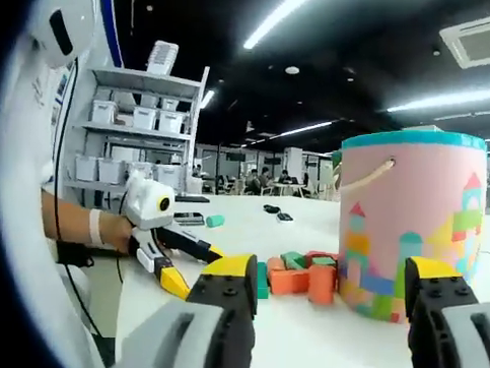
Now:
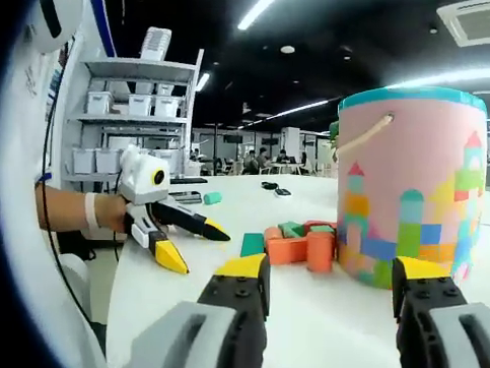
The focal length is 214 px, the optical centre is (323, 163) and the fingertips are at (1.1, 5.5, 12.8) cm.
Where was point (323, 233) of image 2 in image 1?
[324, 266]
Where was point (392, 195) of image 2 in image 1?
[391, 236]
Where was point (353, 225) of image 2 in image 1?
[354, 261]
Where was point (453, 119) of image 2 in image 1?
[454, 162]
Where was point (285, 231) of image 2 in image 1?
[287, 262]
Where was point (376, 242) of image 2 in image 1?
[375, 278]
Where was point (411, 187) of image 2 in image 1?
[410, 230]
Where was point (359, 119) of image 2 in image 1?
[362, 161]
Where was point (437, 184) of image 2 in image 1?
[436, 226]
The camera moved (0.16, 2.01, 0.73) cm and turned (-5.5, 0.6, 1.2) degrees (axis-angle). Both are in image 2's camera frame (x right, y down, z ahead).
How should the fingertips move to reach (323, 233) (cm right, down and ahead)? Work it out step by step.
Same point in image 1: (324, 266)
Lens distortion: too large to triangulate
Depth by eye ≈ 24.0 cm
Right of the camera ≈ -0.1 cm
Down from the camera ≈ 8.2 cm
Offset = (right, down, depth) - fingertips = (-0.1, 8.2, 24.0) - (1.1, 5.5, 12.8) = (-1.2, 2.7, 11.2) cm
Would closing now pinch that exact spot? no
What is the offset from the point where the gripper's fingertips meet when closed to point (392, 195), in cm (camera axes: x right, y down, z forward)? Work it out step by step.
Same point in image 1: (391, 236)
Lens distortion: too large to triangulate
Depth by eye ≈ 18.1 cm
Right of the camera ≈ 6.1 cm
Down from the camera ≈ 2.9 cm
Offset = (right, down, depth) - fingertips = (6.1, 2.9, 18.1) - (1.1, 5.5, 12.8) = (5.0, -2.6, 5.3) cm
Would closing now pinch that exact spot? no
